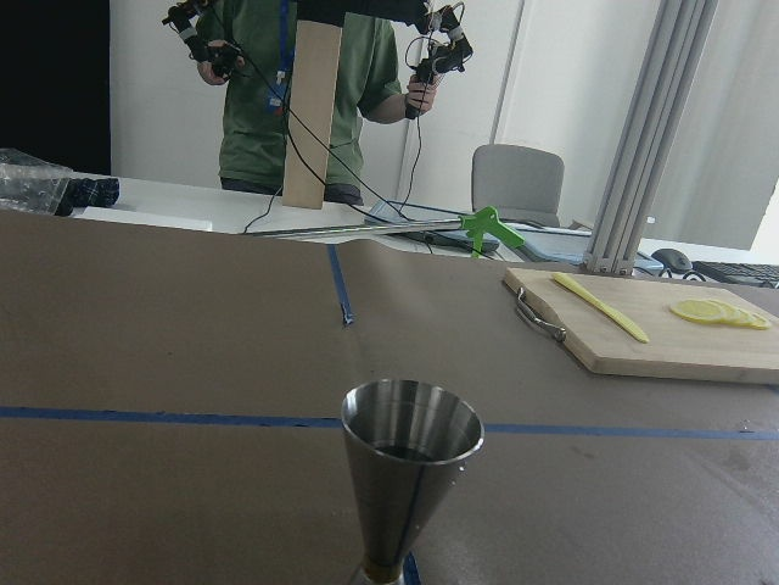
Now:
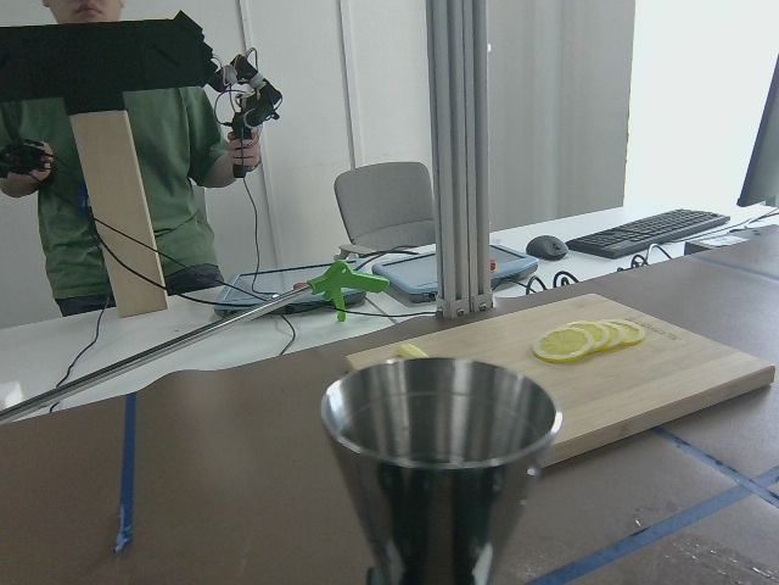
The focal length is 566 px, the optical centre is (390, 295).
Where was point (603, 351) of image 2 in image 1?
[731, 325]
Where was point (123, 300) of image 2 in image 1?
[289, 191]
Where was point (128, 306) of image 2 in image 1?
[291, 197]
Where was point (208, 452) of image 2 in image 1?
[399, 294]
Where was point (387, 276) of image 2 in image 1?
[522, 236]
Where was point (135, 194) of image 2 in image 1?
[329, 102]
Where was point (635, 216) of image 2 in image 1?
[763, 261]
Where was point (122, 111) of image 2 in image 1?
[339, 28]
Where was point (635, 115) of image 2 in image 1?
out of view
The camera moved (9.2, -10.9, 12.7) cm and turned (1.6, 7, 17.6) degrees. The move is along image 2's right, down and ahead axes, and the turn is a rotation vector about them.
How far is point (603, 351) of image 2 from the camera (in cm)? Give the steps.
Same point in image 1: (731, 325)
Lens distortion: small
Corrected for the turn = (731, 325) rotated by (-1.6, -7, -17.6) degrees = (640, 250)
Disparity in y = 250 − 351 = -101 px
Pixels from centre = 250 − 295 = -45 px
Depth = (focal length × move down − pixels from centre × move ahead) / disparity = (566 × (-10.9) − (-45) × 12.7) / (-101) = (-6169.4 − (-571.5)) / (-101) = -5597.9 / (-101) = 55.4 cm
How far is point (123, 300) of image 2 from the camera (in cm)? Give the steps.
Same point in image 1: (289, 191)
Lens distortion: small
Corrected for the turn = (289, 191) rotated by (-1.6, -7, -17.6) degrees = (192, 251)
Disparity in x = 192 − 123 = 69 px
Pixels from centre = 192 − 390 = -198 px
Depth = (focal length × move right − pixels from centre × move ahead) / disparity = (566 × 9.2 − (-198) × 12.7) / 69 = (5207.2 − (-2514.6)) / 69 = 7721.8 / 69 = 111.9 cm
